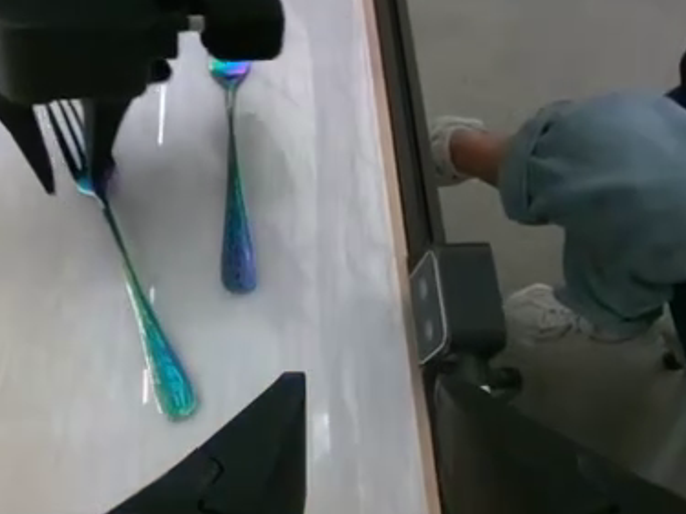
Query: how far in front of the tool tip is the blue-teal fork at pixel <127, 280>, along the approach
A: 14.8 inches
B: 6.9 inches
C: 32.0 inches
D: 68.8 inches
Result: B
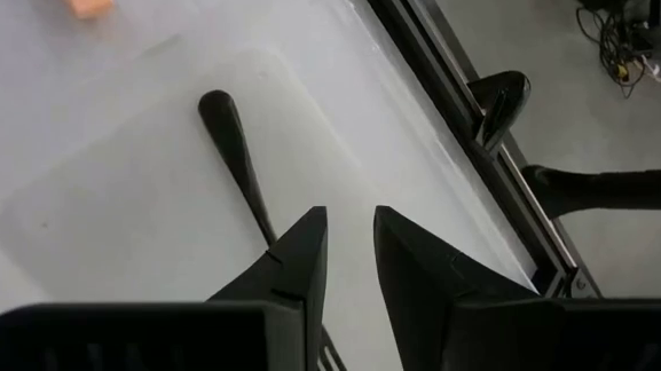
Query: how far in front of the tool tip is the dark grey fork at pixel <237, 165>, along the approach
A: 3.8 inches
B: 2.6 inches
C: 5.7 inches
Result: A
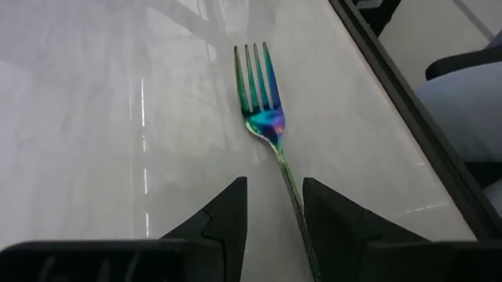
Query: how far in front of the tool tip is the stray iridescent fork at pixel <263, 110>, along the approach
A: 6.4 inches
B: 2.9 inches
C: 0.6 inches
D: 1.3 inches
Result: D
